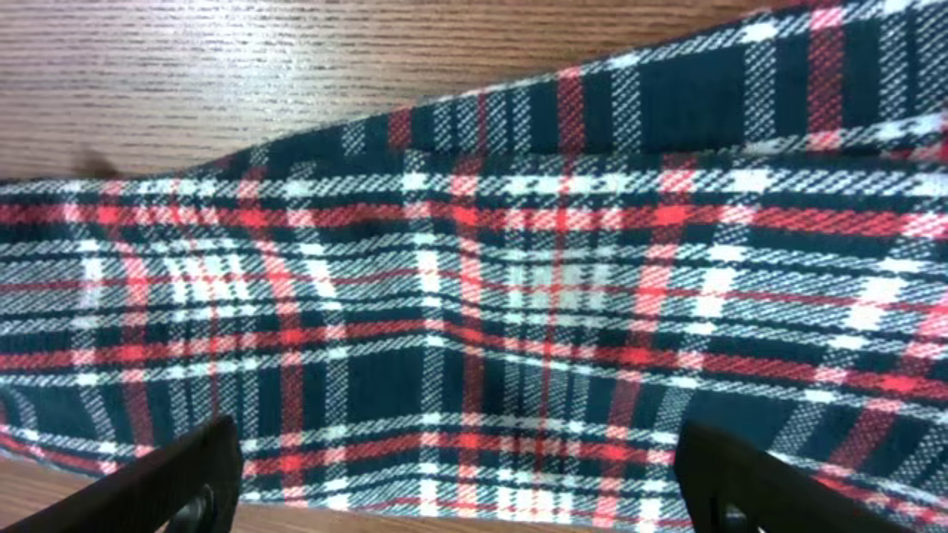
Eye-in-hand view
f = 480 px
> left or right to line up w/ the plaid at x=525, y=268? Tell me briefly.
Right.
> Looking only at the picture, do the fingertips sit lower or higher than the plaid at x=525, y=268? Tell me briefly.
The fingertips are lower in the picture.
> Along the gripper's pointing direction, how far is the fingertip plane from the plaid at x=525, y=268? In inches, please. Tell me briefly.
About 1.8 inches along the axis.
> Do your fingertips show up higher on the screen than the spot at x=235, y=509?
Yes.
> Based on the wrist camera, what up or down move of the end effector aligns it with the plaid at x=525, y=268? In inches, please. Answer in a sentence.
Shift 0.6 inches up to line up.
